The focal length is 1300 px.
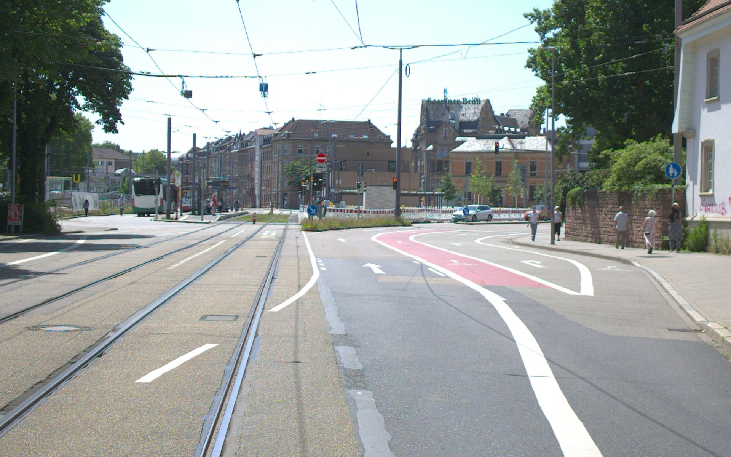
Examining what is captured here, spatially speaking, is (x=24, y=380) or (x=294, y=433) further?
(x=24, y=380)

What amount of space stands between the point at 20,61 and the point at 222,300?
25.9 m

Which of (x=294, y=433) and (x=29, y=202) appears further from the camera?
(x=29, y=202)

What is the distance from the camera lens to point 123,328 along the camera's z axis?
14954 millimetres

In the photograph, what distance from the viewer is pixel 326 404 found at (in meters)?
9.84

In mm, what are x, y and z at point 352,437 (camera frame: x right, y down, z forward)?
(-67, 1374, 8457)

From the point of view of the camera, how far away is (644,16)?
58792mm

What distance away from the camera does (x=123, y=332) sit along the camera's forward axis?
14.5 m

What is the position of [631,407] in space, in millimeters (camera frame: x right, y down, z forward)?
(2230, 1516, 10853)

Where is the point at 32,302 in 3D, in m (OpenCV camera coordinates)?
(-4.53, 1.07, 17.89)

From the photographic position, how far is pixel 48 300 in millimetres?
18444

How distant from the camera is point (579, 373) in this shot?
12.8 meters

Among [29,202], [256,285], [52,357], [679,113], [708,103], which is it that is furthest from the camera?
[679,113]

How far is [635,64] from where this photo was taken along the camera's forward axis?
64293 mm

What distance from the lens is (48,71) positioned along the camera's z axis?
4796cm

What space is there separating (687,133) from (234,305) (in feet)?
116

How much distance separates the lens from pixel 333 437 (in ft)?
27.5

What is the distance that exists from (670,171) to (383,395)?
4405 cm

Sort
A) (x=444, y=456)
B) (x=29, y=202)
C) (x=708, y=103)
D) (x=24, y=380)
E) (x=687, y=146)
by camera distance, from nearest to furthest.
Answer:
(x=444, y=456), (x=24, y=380), (x=708, y=103), (x=687, y=146), (x=29, y=202)

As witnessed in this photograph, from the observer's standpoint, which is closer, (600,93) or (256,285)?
(256,285)

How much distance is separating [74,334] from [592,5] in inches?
2031

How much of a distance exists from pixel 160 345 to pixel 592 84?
1962 inches

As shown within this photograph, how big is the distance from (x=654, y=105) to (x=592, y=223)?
6280mm
